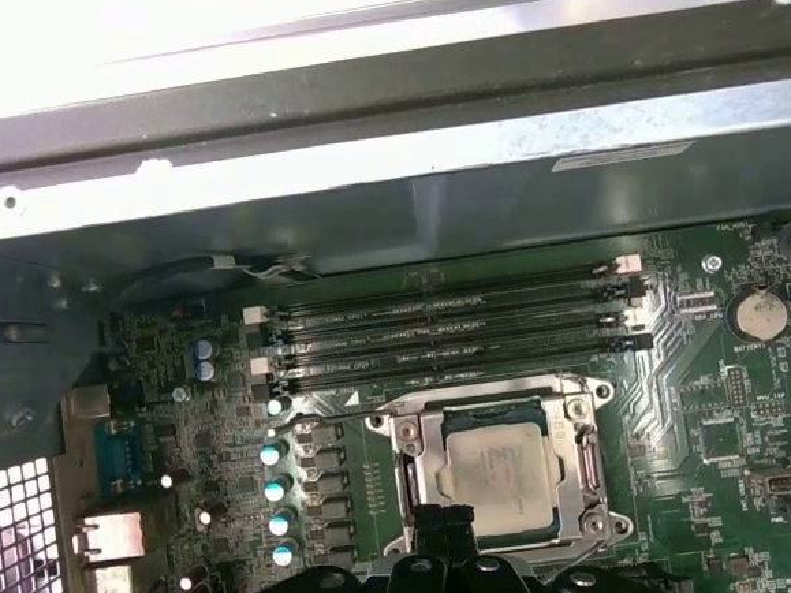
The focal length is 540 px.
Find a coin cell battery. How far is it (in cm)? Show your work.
Pixel: (758, 316)
Edge pixels: (734, 315), (787, 315)
Size in the image = 787 − 734 = 53 px
True size ≈ 2.1 cm
Distance = focal length × true size ÷ size in the image = 540 × 2.1 ÷ 53 = 21.4 cm
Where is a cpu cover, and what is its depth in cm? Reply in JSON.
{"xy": [581, 465], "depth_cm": 21.6}
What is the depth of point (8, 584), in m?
0.172
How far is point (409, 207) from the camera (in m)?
0.147
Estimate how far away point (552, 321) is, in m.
0.223
